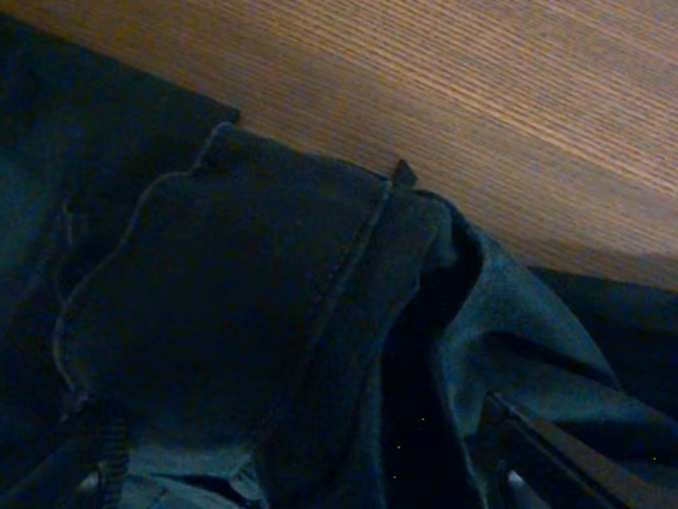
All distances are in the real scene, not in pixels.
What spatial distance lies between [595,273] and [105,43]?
247mm

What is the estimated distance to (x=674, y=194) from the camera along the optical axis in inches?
8.36

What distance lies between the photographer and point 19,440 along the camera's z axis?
0.183m

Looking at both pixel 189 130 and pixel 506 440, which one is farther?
pixel 189 130

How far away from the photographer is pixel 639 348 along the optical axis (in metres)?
0.205

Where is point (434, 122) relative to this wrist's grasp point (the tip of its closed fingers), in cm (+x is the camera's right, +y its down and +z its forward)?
(5.0, -9.3, 11.5)

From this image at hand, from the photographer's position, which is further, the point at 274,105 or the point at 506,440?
the point at 274,105

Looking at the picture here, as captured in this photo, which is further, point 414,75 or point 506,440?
point 414,75

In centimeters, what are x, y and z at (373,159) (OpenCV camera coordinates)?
(1.5, -4.3, 20.8)

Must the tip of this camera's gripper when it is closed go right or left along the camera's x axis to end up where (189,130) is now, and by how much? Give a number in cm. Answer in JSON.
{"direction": "left", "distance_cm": 6.0}

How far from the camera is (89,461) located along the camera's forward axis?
0.250ft

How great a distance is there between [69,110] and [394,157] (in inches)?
5.88

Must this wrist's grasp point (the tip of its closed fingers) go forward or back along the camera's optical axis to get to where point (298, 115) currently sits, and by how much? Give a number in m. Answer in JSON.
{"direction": "forward", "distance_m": 0.113}

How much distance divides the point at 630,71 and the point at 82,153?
24.9 cm

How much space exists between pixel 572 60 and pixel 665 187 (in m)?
0.070

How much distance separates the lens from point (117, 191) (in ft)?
0.651

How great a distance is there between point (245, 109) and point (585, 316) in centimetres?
17.6

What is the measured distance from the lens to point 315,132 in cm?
20.8

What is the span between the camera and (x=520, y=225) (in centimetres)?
20.9

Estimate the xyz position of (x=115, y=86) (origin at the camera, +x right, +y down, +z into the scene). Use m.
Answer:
(-0.103, -0.077, 0.203)

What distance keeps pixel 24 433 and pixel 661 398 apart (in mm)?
271

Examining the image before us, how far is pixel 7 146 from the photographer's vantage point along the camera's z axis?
196 mm

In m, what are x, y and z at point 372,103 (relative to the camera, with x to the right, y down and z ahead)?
(0.015, -0.068, 0.209)

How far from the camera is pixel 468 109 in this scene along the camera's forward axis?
0.211 m

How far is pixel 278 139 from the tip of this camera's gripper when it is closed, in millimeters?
143
